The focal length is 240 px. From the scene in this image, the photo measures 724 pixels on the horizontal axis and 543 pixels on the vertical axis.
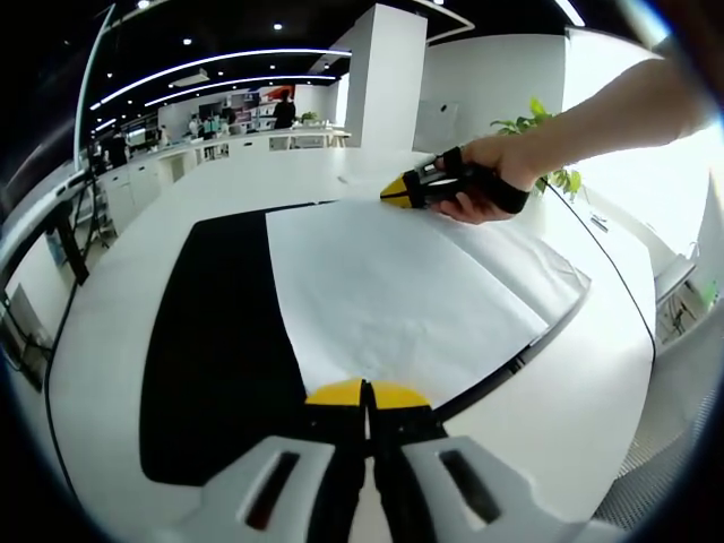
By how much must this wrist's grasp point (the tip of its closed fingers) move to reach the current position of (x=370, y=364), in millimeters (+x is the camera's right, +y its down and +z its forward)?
(0, -5, 15)

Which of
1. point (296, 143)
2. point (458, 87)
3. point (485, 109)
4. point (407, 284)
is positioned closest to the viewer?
point (407, 284)

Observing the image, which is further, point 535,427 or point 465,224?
point 465,224

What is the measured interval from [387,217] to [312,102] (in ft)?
23.703

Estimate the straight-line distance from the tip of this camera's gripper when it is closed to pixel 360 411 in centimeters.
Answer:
3.3

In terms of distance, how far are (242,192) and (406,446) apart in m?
0.448

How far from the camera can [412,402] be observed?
3.39 inches

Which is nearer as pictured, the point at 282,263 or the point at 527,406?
the point at 527,406

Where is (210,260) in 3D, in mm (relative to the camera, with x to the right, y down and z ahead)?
(-155, -11, 204)

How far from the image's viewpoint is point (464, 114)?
2465 mm

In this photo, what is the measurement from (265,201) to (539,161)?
0.374 m

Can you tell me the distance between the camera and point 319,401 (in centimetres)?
8.7

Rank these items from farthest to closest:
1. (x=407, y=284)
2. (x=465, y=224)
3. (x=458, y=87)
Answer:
(x=458, y=87) > (x=465, y=224) > (x=407, y=284)

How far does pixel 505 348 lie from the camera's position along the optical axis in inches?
5.39

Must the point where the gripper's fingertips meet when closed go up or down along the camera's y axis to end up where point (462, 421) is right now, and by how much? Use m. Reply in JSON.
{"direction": "down", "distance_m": 0.024}

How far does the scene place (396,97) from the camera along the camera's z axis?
2.311m

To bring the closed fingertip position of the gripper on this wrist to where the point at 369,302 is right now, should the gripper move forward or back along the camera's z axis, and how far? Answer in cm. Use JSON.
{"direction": "forward", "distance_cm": 5.6}

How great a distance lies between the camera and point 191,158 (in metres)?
2.240

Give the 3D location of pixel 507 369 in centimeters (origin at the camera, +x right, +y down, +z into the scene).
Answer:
(9.7, 6.7, 13.2)

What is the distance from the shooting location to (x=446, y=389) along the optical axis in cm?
11.7

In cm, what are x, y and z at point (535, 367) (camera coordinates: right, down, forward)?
(12.4, 6.9, 13.0)

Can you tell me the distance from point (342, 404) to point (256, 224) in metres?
0.251

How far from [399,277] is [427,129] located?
3726mm

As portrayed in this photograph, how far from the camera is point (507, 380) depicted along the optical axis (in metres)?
0.124

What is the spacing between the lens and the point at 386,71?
2045mm

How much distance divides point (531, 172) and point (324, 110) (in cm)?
727.4
